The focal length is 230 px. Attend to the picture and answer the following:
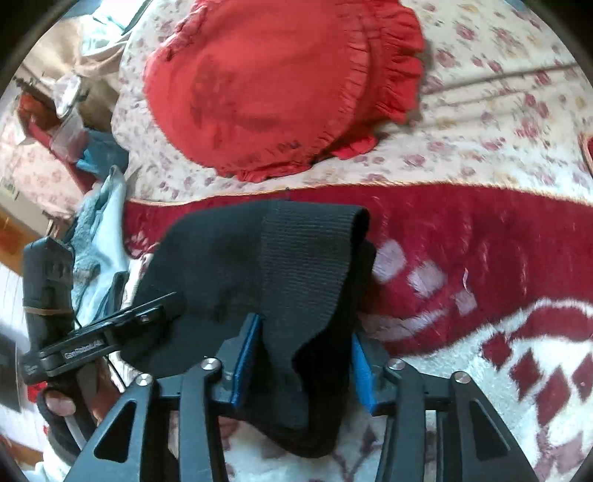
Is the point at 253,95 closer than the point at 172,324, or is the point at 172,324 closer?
the point at 172,324

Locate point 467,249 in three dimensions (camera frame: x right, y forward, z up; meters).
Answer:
(0.102, 0.111, 0.008)

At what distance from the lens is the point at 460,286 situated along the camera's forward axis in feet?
0.341

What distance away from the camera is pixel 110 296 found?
386 mm

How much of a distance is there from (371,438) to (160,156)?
0.693 m

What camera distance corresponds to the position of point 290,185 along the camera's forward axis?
0.917 ft

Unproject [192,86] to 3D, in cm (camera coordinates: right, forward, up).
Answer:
(-13.3, 20.0, 22.1)

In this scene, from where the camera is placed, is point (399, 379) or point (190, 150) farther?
point (190, 150)

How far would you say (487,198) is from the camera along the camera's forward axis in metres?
0.120

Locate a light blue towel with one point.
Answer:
(96, 237)

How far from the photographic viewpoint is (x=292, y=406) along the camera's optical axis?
0.085 metres

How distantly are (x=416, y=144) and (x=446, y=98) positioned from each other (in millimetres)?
80

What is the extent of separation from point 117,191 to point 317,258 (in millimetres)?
646

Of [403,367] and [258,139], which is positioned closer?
[403,367]

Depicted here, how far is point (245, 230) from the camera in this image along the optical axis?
0.124 meters

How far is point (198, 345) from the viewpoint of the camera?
132 millimetres

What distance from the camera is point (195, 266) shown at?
5.97 inches

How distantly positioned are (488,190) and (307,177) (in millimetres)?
209
